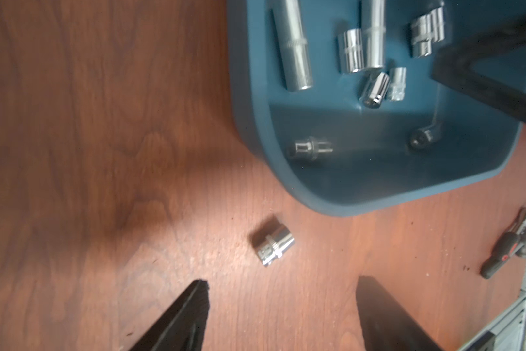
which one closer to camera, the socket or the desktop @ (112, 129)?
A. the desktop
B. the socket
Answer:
A. the desktop
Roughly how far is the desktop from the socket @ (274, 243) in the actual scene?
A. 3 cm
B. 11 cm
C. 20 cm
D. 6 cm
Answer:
B. 11 cm
